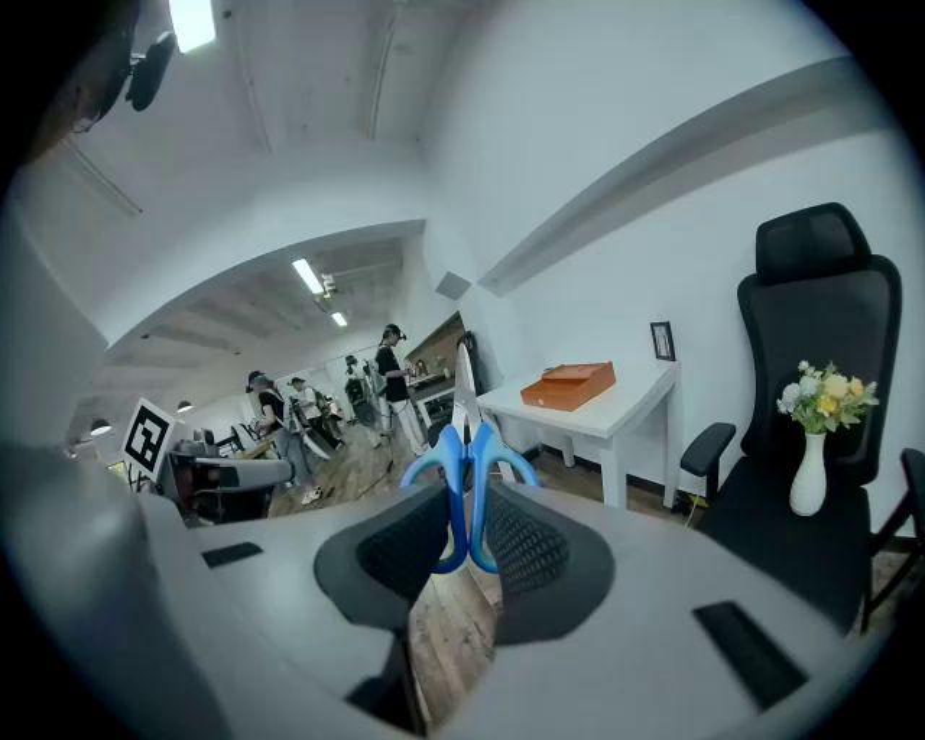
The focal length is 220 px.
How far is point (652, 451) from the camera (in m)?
0.94
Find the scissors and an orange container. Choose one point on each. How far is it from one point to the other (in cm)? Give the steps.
Scissors: pixel (486, 448), depth ≈ 11.8 cm
Orange container: pixel (586, 383), depth ≈ 67.9 cm
Difference in the image plane ≈ 39.6 cm
Depth difference = 67.9 - 11.8 = 56.1 cm
Distance = √(difference in the image plane² + depth difference²) = √(39.6² + 56.1²) = 68.7 cm
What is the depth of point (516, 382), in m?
1.34
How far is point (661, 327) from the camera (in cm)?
74.4
